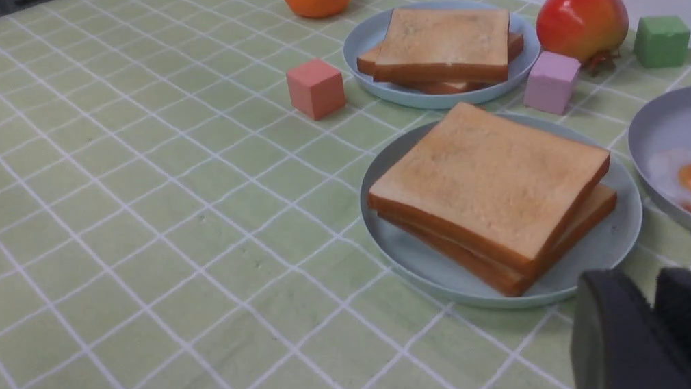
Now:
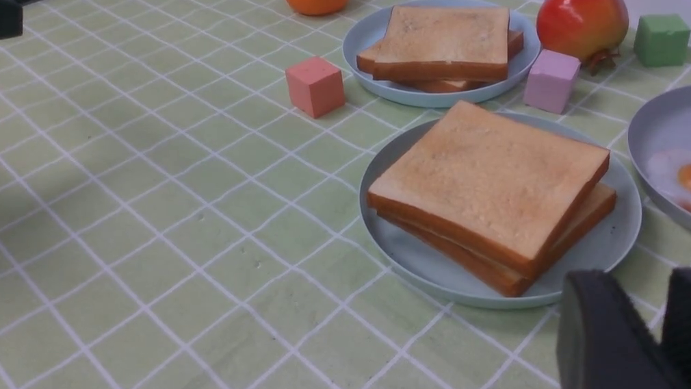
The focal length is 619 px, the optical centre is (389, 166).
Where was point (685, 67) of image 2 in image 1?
[685, 68]
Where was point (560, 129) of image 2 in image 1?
[560, 130]
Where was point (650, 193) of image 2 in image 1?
[651, 193]
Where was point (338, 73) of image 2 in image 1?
[338, 75]
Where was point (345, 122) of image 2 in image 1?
[345, 124]
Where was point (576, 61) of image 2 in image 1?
[576, 62]
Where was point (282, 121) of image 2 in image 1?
[283, 123]
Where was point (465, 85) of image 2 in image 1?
[465, 87]
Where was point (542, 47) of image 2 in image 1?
[542, 49]
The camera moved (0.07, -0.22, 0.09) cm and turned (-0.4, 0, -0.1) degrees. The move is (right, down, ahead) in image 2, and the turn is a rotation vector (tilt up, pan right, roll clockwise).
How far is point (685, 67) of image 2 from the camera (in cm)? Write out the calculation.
Same point in image 1: (685, 68)
Lens distortion: small
Corrected for the turn = (685, 68) rotated by (0.4, 0, 0.1) degrees = (686, 64)
Shift in y = 64 - 67 = -3 px, too small to triangulate
Estimated depth: about 56.3 cm
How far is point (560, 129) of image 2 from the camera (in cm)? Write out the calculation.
Same point in image 1: (560, 130)
Lens distortion: small
Corrected for the turn = (560, 130) rotated by (0.4, 0, 0.1) degrees = (560, 126)
Shift in y = 126 - 129 = -3 px, too small to triangulate
Estimated depth: about 47.0 cm
